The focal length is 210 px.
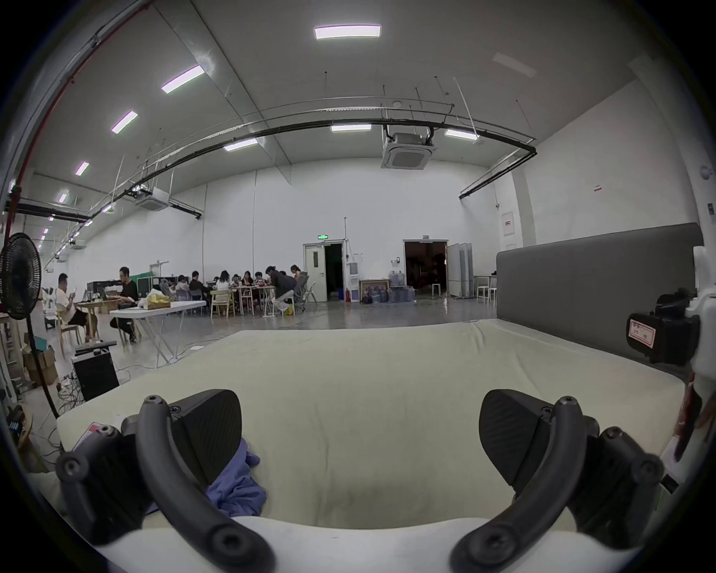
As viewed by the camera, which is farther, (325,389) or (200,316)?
(200,316)

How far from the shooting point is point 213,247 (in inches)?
279.69

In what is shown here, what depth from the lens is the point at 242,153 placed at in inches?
223.22

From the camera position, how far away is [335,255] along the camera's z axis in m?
7.469

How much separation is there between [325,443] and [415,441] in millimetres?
197

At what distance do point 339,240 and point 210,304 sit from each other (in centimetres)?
462.3

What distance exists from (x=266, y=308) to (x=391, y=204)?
538.2 cm

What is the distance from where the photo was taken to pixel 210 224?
7.053m

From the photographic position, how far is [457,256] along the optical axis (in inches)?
256.05

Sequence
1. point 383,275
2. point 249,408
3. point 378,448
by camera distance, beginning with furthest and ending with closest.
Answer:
point 383,275, point 249,408, point 378,448

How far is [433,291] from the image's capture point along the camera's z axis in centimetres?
767.3

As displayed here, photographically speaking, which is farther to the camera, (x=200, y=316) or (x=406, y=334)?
(x=200, y=316)

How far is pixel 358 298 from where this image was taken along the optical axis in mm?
7077

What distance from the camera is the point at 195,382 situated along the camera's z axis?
59.9cm

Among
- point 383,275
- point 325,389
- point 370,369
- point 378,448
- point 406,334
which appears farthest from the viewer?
point 383,275

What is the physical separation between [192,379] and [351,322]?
368.1cm

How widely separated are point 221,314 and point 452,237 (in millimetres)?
7993

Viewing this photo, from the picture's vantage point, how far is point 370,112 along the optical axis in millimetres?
4343

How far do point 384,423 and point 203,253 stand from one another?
9310 mm

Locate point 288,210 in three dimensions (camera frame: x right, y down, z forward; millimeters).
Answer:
(-2535, -2770, 7137)

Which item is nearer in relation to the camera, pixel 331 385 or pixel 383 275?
pixel 331 385

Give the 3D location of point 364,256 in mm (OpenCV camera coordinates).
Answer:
(213, -1047, 7248)

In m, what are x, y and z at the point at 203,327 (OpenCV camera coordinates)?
(-3.169, 0.819, 3.546)
